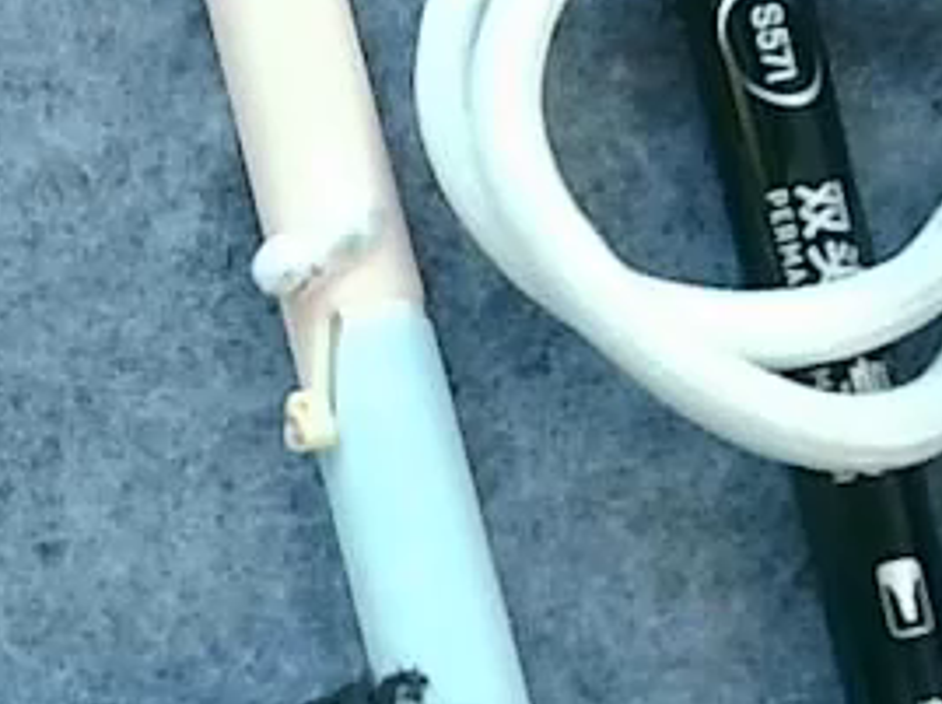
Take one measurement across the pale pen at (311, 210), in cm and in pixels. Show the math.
Actual size ≈ 1.1 cm
Edges: (260, 224), (392, 189)
Size in the image = √((392 - 260)² + (224 - 189)²) = 137 px
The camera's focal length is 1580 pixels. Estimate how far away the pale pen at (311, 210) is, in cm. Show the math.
Distance = focal length · actual size / size in the image = 1580 · 1.1 / 137 = 12.7 cm
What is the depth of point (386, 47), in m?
0.14
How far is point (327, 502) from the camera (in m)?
0.14
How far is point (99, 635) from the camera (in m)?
0.14
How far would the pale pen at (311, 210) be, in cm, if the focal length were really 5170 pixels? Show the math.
Distance = focal length · actual size / size in the image = 5170 · 1.1 / 137 = 41.5 cm
